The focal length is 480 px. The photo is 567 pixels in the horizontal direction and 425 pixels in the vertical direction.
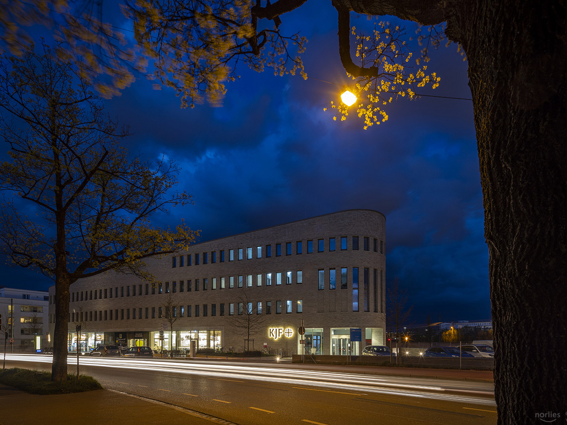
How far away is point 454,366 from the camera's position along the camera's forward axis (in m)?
28.0

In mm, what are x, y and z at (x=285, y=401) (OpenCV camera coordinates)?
(52, 5596, 14132)

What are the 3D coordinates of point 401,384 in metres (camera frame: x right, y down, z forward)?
(4.59, 6.74, 18.65)

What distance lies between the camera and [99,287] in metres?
76.1

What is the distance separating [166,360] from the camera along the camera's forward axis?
42.0 metres

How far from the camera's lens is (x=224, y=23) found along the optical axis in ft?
19.1

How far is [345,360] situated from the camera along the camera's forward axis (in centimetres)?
3510

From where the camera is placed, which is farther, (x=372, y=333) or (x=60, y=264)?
(x=372, y=333)

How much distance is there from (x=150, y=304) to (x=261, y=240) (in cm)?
2203

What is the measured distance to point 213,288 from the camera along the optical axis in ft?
196

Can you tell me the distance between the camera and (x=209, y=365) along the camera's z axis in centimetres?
3274

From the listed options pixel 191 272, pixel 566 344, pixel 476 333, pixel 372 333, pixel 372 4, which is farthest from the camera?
pixel 476 333

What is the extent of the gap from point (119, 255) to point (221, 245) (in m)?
42.8

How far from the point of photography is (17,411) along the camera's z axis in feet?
39.9

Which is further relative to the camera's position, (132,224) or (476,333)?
(476,333)

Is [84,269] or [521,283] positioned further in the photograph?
[84,269]

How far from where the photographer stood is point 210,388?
17886 mm

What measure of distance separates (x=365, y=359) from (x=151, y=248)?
21.8 m

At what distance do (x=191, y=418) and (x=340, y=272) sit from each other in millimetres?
39005

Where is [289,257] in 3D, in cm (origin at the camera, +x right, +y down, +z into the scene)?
(67, 496, 5281)

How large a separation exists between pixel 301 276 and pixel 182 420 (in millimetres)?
41287

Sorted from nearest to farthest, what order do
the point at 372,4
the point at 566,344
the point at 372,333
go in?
the point at 566,344
the point at 372,4
the point at 372,333

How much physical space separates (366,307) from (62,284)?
120ft
